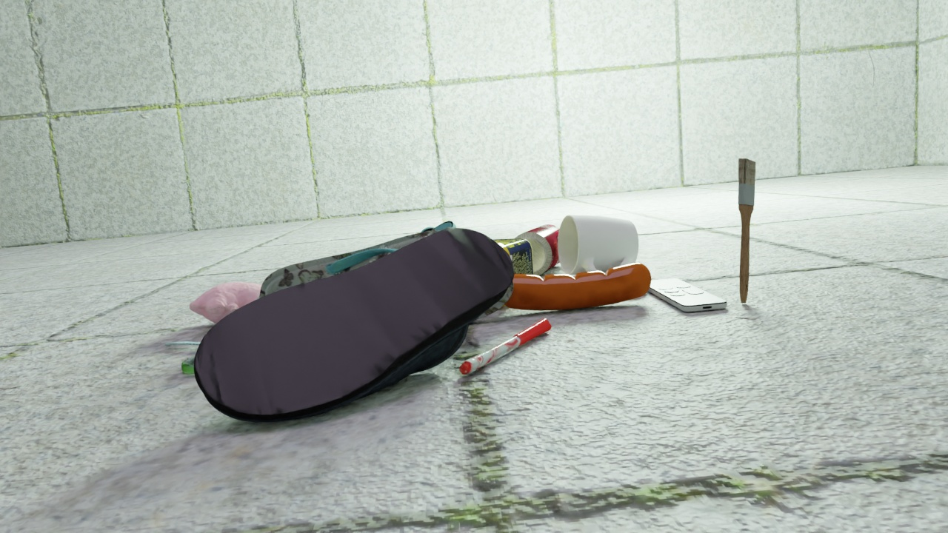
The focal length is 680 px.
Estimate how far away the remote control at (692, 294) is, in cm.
73.7
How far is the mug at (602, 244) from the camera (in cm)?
91.1
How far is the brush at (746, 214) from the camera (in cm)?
67.8
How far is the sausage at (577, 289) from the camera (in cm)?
72.5
